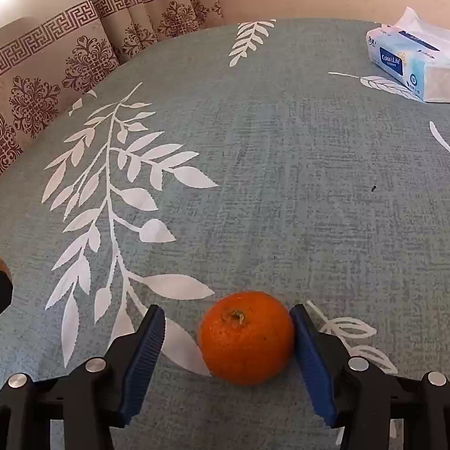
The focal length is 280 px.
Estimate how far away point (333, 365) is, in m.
0.076
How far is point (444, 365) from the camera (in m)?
0.089
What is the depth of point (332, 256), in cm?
13.8
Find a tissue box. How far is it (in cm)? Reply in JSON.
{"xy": [436, 78], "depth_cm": 17.0}
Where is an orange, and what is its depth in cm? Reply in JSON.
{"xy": [248, 332], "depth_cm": 9.7}
